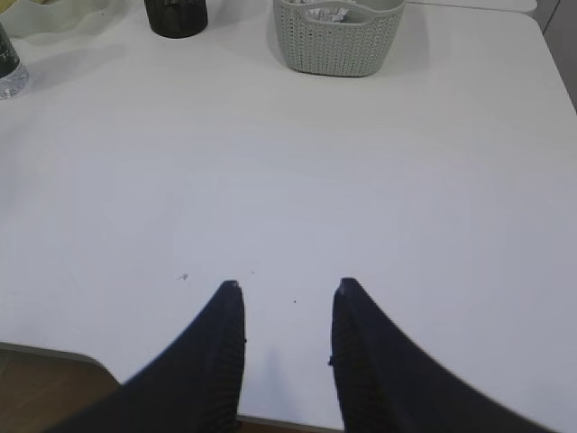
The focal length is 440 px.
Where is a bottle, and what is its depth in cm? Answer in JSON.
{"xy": [13, 71], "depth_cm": 50.1}
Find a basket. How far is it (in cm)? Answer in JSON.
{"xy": [352, 47], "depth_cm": 50.3}
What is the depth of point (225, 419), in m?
0.092
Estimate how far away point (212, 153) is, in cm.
45.9
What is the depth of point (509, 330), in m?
0.343
